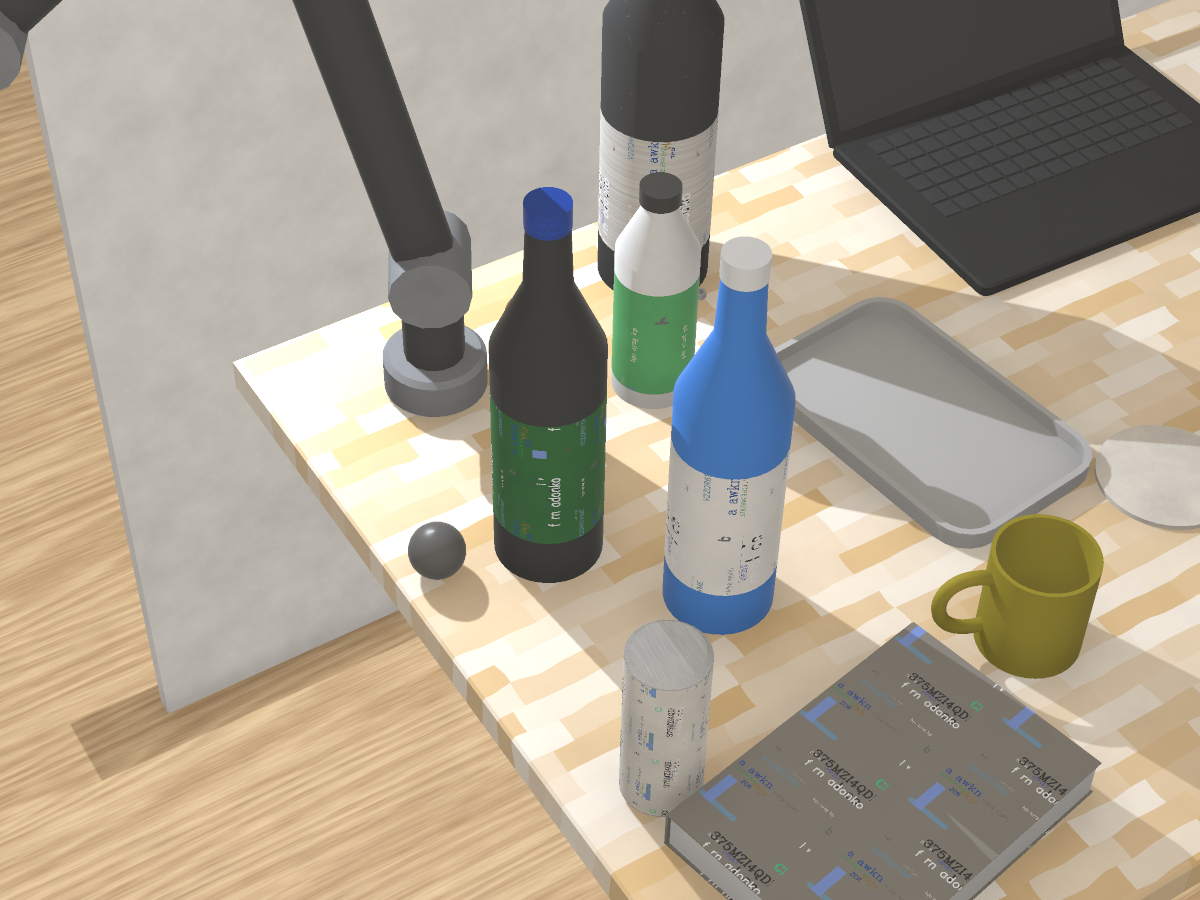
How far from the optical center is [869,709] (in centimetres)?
134.4

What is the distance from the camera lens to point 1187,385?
5.267ft

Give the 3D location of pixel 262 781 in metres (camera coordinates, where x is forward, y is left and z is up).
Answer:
(2.320, 0.368, -0.362)

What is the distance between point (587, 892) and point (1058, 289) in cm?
88.7

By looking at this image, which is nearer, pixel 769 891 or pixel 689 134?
pixel 769 891

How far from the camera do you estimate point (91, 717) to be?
93.58 inches

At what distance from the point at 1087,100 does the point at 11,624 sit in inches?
53.93

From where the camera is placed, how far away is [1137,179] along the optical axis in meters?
1.763

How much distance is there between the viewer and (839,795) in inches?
51.08

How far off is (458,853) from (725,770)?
3.290ft

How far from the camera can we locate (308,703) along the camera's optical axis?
7.860 feet

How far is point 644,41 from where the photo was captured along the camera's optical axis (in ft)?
4.912

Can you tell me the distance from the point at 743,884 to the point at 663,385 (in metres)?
0.431

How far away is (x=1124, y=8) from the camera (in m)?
2.536

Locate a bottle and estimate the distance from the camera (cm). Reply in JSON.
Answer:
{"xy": [548, 408], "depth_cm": 133.7}

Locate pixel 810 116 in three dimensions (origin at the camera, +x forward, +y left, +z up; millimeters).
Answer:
(2345, -232, 368)

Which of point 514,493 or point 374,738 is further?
point 374,738

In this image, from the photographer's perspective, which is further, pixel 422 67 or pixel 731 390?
pixel 422 67
